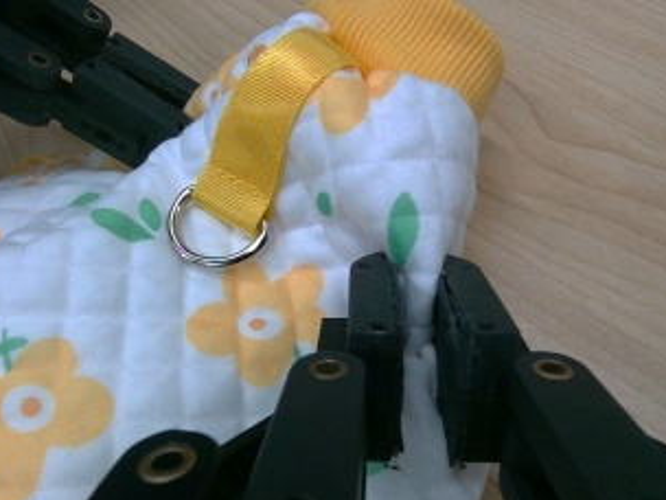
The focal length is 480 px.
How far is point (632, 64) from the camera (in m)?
0.15
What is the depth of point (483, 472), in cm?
8.5
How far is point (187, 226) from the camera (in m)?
0.10
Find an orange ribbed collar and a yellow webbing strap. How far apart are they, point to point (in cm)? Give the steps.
Orange ribbed collar: pixel (410, 38), depth ≈ 9.6 cm
Yellow webbing strap: pixel (272, 108), depth ≈ 9.0 cm
Difference in the image plane ≈ 3.1 cm
Depth difference = 9.6 − 9.0 = 0.6 cm
Straight-line distance = √(difference in the image plane² + depth difference²) = √(3.1² + 0.6²) = 3.2 cm
